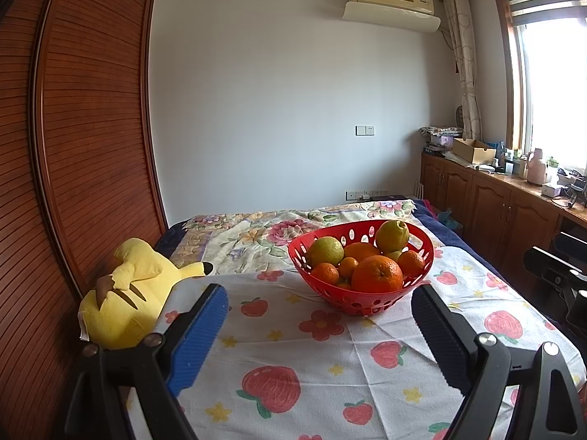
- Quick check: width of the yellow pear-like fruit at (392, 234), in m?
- around 0.064 meters
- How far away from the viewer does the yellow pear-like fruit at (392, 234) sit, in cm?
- around 43.2 centimeters
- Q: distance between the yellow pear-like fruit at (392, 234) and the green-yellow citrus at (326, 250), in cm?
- around 11.9 centimeters
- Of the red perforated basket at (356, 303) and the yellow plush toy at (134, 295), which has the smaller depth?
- the red perforated basket
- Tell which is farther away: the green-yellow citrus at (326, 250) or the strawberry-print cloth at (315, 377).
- the green-yellow citrus
